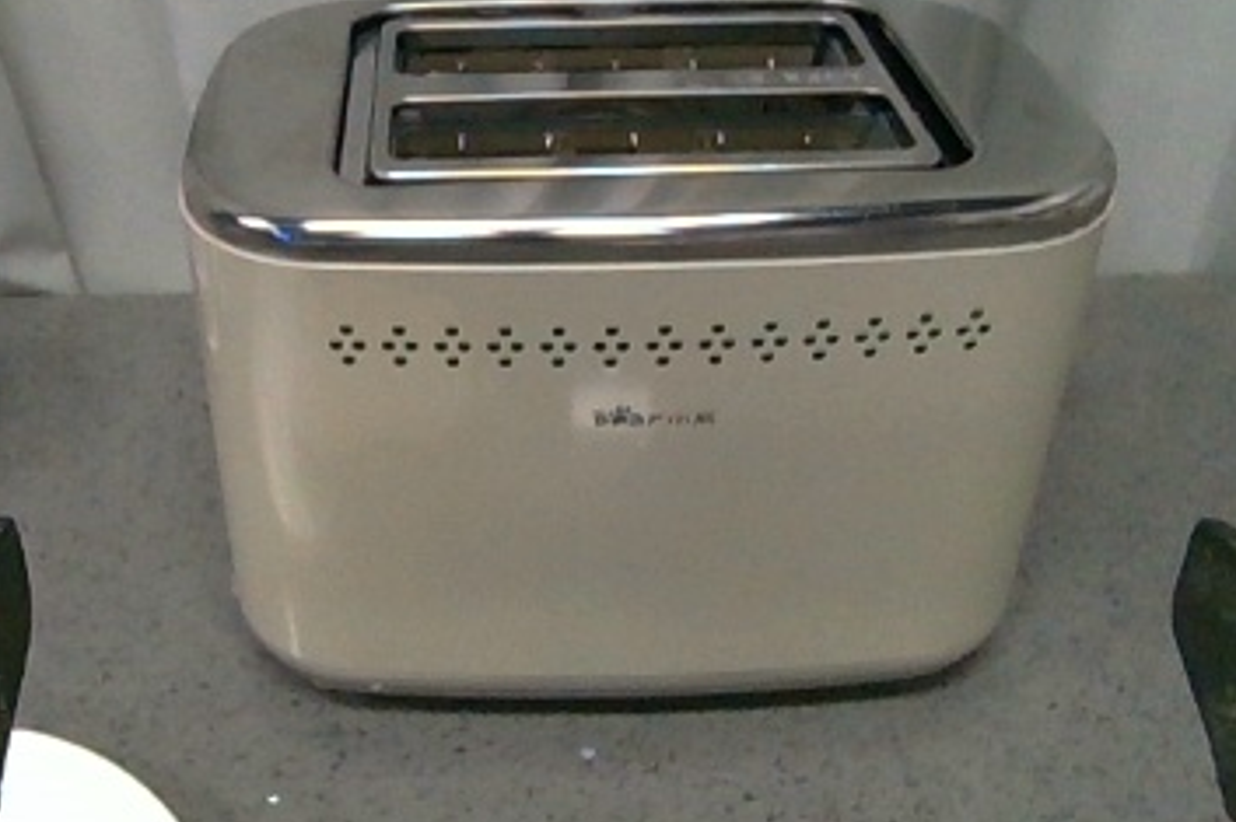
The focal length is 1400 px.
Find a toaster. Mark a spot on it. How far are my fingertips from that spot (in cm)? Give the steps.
Where the fingertips would meet: pixel (570, 556), depth ≈ 10.0 cm
Toaster: pixel (642, 330), depth ≈ 34.9 cm
Forward = object depth - fingertip depth = 34.9 - 10.0 = 24.9 cm
Right of the fingertips ≈ 3.8 cm
Down from the fingertips ≈ -0.1 cm
Total distance = sqrt(forward^2 + right^2 + down^2) = sqrt(24.9^2 + 3.8^2 + (-0.1)^2) = 25.2 cm
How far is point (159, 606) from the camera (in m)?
0.477
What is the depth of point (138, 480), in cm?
53.5
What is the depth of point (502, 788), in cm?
41.2
